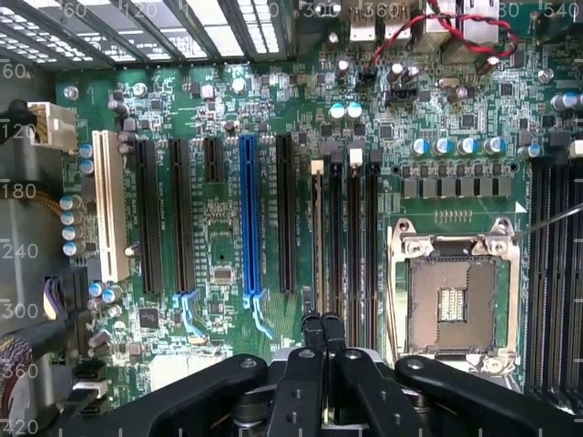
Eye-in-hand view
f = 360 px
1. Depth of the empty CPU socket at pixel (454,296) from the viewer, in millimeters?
209
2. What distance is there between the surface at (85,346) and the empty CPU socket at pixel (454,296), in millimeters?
222
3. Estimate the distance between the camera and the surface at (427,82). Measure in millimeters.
201
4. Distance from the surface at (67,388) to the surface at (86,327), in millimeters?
43
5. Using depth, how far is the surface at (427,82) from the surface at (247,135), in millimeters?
106
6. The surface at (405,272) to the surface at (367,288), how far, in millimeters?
24
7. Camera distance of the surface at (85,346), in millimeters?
214
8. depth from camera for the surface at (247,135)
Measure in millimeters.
199
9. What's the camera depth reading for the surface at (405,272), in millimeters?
209
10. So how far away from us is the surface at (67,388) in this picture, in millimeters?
221
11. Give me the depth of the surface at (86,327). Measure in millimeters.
215
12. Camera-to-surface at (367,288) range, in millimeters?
209
